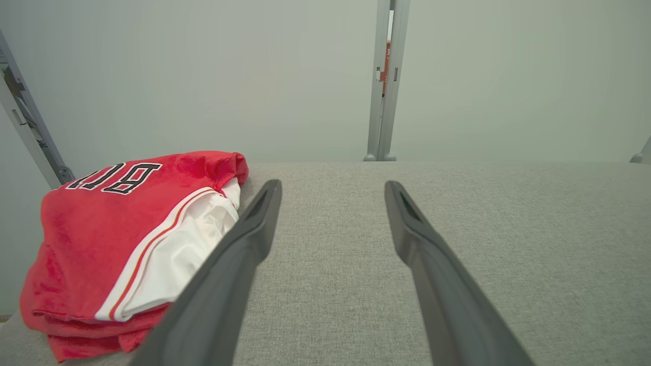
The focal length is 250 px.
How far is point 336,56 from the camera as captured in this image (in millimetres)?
650

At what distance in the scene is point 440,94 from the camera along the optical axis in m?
0.702

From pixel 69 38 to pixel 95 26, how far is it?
0.264 ft

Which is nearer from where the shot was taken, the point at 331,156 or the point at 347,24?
the point at 347,24

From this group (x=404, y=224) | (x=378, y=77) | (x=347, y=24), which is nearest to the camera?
(x=404, y=224)

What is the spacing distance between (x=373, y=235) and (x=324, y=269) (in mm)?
71

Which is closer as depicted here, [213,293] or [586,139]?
[213,293]

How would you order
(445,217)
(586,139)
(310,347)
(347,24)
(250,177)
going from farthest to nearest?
(586,139) → (347,24) → (250,177) → (445,217) → (310,347)

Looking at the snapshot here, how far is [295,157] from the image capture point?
785 mm

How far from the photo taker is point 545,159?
808 millimetres

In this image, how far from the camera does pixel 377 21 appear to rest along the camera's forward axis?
0.615 metres

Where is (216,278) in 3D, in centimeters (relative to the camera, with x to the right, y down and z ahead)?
(-2.8, 2.7, 6.4)

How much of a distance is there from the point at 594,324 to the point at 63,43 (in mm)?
1096

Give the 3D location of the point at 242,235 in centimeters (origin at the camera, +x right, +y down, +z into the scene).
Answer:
(-2.5, 1.9, 7.7)

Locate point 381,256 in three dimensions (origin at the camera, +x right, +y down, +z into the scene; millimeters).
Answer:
(60, 85, 258)

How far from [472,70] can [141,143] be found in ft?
3.240

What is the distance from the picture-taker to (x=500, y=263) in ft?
0.809

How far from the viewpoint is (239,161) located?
339mm

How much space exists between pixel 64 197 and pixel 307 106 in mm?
563

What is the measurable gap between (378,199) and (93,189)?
13.16 inches

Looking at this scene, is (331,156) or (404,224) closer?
(404,224)

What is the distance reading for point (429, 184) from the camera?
382 millimetres

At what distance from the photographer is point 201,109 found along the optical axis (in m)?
0.703
